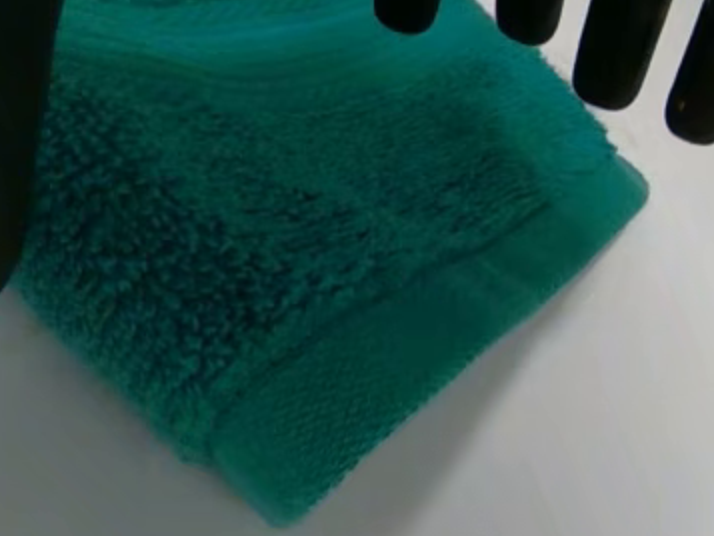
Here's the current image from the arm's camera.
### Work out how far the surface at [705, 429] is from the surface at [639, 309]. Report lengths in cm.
Around 3.7 cm, point to point.

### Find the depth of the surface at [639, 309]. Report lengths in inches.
The surface at [639, 309] sits about 8.8 in away.

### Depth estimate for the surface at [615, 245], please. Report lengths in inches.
The camera is 9.2 in from the surface at [615, 245].

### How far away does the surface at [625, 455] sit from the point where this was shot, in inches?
Approximately 7.5 in.

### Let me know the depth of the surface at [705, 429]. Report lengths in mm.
Its depth is about 211 mm.

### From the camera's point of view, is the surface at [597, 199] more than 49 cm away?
No

